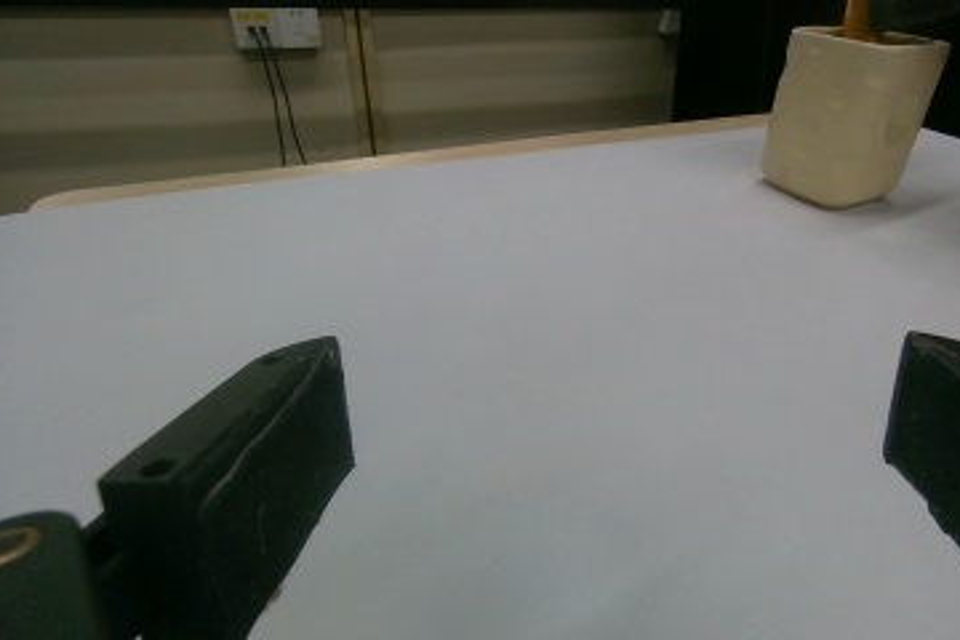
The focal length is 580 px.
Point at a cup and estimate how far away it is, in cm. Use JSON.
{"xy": [857, 86], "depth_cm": 36.0}
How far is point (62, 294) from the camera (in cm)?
27.1
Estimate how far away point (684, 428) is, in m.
0.219
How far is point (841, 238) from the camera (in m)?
0.369
